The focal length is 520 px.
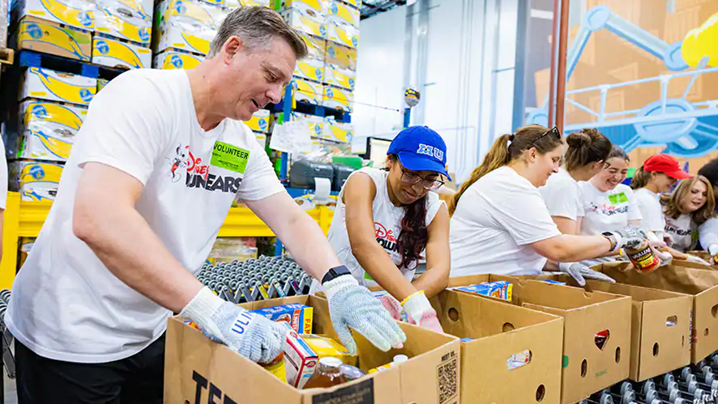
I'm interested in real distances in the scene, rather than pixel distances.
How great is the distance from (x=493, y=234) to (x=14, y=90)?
3.79 meters

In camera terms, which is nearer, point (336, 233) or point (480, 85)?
point (336, 233)

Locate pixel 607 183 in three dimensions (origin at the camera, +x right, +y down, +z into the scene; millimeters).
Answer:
(1480, -112, 3102)

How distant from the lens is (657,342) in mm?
1584

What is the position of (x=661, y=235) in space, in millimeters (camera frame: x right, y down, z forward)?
(2101, 232, 3617)

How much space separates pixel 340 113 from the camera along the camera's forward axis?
5184 mm

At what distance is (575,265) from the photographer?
2.29 m

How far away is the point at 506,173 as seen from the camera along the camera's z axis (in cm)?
222

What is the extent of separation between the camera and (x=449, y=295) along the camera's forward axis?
63.7 inches

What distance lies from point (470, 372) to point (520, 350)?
0.53 feet

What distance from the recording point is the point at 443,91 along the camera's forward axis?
873 centimetres

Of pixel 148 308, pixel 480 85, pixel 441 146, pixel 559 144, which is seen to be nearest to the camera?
pixel 148 308

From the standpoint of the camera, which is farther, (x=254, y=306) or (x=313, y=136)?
(x=313, y=136)

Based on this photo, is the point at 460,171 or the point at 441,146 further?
the point at 460,171

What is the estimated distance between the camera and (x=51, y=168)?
3594 mm

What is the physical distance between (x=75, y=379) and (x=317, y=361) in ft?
1.90

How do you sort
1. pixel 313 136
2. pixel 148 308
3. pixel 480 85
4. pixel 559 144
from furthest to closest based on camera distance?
pixel 480 85 > pixel 313 136 > pixel 559 144 > pixel 148 308

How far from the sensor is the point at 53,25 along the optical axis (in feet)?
11.7

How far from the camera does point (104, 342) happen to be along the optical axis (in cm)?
115

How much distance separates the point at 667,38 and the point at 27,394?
22.7 ft

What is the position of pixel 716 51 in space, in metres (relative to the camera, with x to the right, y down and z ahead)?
(3.83, -1.61, 5.57)

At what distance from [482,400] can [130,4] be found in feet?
12.6

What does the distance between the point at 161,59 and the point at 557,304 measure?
350 cm
